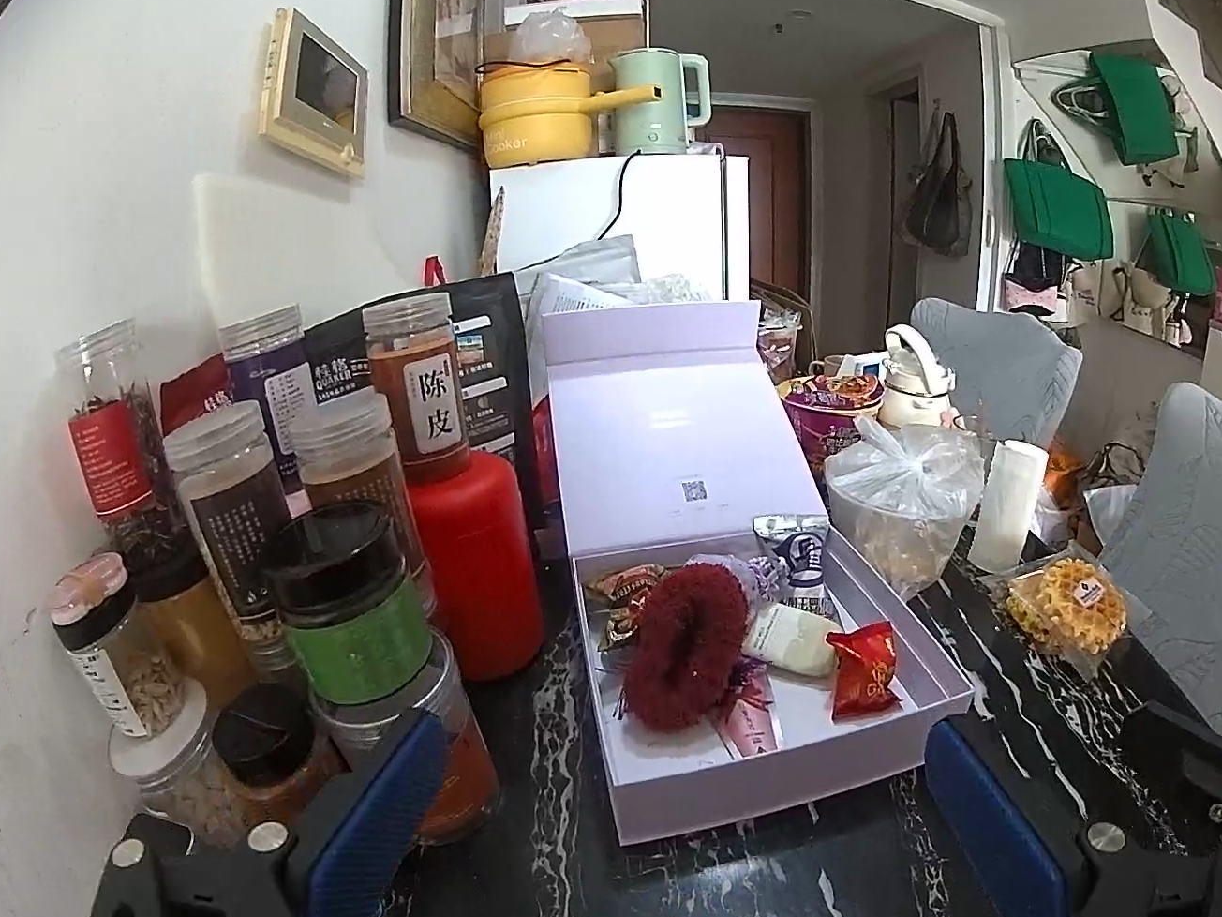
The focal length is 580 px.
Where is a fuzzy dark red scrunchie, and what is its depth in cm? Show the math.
Pixel: (691, 628)
Endpoints: (666, 730), (707, 565)
Size in the image = sqrt((707 - 666)^2 + (730 - 565)^2) = 170 px
Real size ≈ 10.7 cm
Distance = focal length * real size / size in the image = 580 * 10.7 / 170 = 36.5 cm
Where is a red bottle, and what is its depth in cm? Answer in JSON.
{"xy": [472, 526], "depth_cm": 34.9}
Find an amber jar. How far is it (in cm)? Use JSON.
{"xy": [409, 336], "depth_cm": 30.4}
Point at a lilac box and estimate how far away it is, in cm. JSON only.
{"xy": [675, 442], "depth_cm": 51.3}
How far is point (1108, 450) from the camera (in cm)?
167.9
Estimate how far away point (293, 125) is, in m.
0.33
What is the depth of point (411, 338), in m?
0.30
